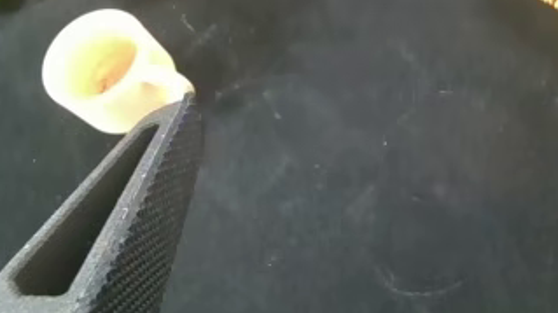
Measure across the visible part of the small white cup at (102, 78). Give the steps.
True size: about 5.3 cm
Endpoints: (64, 107), (154, 39)
Size in pixels = sqrt((154 - 64)^2 + (107 - 39)^2) = 113 px
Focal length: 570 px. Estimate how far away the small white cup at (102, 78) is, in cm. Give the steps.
Distance from the camera = focal length * true size / size in pixels = 570 * 5.3 / 113 = 26.7 cm
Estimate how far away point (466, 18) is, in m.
0.289
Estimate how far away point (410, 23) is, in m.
0.293
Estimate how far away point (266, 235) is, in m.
0.267
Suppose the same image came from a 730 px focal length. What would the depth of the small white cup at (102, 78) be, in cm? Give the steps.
Distance from the camera = focal length * true size / size in pixels = 730 * 5.3 / 113 = 34.2 cm
